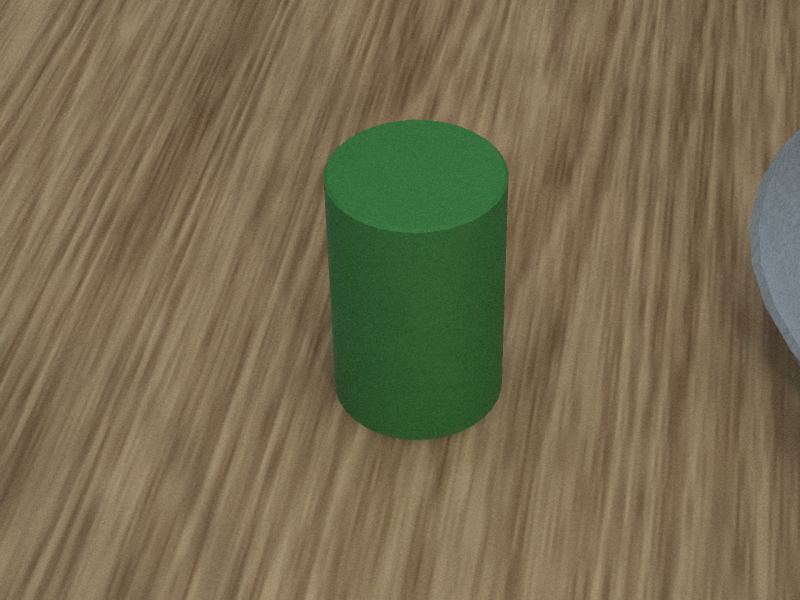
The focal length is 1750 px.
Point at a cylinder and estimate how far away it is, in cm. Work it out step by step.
Pixel: (417, 276)
Endpoints: (416, 120), (416, 439)
Apparent size = 439 − 120 = 319 px
Physical size ≈ 10.2 cm
Depth = focal length × physical size ÷ apparent size = 1750 × 10.2 ÷ 319 = 56.0 cm
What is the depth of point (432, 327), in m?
0.532
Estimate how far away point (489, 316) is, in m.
0.544
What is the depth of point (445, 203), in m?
0.516
